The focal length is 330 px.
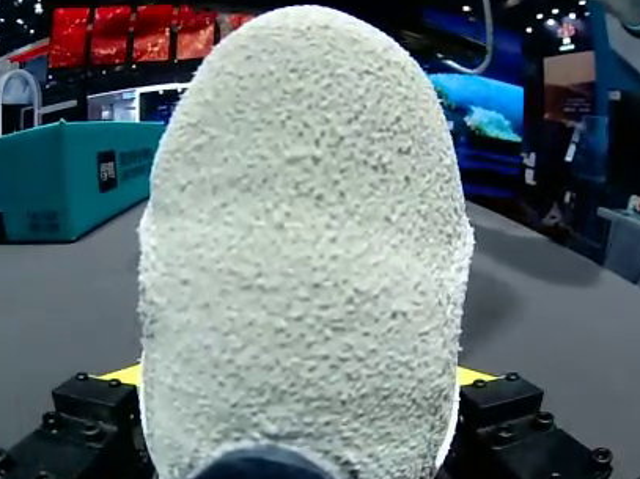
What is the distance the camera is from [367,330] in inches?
2.13

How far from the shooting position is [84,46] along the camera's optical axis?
363.7 cm

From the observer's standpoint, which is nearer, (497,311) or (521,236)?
(497,311)

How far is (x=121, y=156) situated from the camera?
0.43 metres

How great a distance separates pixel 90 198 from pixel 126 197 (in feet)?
0.37

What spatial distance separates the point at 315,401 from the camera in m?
0.05

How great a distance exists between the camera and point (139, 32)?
3877mm

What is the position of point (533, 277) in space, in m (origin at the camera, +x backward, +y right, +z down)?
(-0.264, 0.200, 0.035)

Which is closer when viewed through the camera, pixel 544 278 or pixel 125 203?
pixel 544 278

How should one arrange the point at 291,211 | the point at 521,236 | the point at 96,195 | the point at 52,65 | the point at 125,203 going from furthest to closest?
the point at 52,65 → the point at 125,203 → the point at 521,236 → the point at 96,195 → the point at 291,211

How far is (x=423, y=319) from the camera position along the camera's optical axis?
0.06 metres

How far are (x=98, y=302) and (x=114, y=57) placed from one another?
5596 mm

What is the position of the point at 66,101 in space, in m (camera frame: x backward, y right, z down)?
(-3.869, -4.054, -2.252)

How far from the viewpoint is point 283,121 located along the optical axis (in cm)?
5.5

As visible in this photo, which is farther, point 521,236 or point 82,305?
point 521,236

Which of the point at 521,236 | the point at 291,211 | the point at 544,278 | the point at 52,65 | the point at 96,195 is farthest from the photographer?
the point at 52,65

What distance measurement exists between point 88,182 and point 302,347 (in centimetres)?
41.5

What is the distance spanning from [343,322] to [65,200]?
383 millimetres

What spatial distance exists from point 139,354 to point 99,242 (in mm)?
231

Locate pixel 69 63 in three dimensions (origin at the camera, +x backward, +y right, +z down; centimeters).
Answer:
(-365.2, -398.3, -285.5)

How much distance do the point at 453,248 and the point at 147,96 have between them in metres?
5.59

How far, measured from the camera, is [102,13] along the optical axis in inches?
138.86

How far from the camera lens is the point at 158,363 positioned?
0.06 metres
